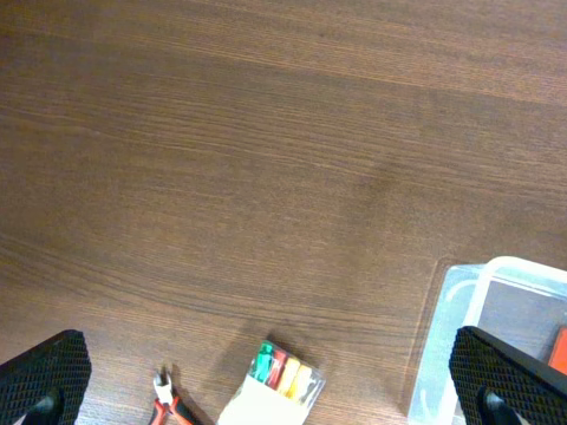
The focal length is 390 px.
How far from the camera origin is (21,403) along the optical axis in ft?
0.227

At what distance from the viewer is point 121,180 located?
0.405 m

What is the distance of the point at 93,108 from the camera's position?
414 millimetres

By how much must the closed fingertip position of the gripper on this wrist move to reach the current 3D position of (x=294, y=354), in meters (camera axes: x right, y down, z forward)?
(0.015, 0.108, 0.287)

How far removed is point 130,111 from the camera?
413 millimetres

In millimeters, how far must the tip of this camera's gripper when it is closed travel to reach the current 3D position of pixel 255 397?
289

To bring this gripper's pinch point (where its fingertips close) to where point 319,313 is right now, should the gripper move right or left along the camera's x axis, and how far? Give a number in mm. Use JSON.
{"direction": "right", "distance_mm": 40}

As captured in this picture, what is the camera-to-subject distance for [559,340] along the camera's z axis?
1.235ft

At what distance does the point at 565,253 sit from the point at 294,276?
271mm

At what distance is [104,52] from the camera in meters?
0.421

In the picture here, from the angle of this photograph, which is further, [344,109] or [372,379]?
[344,109]

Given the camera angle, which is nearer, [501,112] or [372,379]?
[372,379]

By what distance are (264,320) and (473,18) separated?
1.278ft

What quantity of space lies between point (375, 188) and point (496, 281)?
15.1 centimetres

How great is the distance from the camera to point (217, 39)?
41.9 centimetres

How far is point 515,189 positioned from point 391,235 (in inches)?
5.33

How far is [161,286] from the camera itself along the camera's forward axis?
0.392 m

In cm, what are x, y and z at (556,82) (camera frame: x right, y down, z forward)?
(28.6, -13.7, 40.6)

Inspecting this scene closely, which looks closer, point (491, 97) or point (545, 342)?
point (545, 342)

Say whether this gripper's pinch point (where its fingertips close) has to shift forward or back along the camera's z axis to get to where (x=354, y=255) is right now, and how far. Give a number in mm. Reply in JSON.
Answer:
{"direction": "forward", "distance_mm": 296}

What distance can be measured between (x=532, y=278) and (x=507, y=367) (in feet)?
1.213

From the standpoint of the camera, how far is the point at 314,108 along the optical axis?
0.409 meters

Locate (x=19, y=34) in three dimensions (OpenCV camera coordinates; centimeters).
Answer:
(-30.2, -20.3, 42.6)

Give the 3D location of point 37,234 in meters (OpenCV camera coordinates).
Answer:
(-0.264, 0.024, 0.401)

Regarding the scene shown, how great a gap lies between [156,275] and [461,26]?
0.418 m
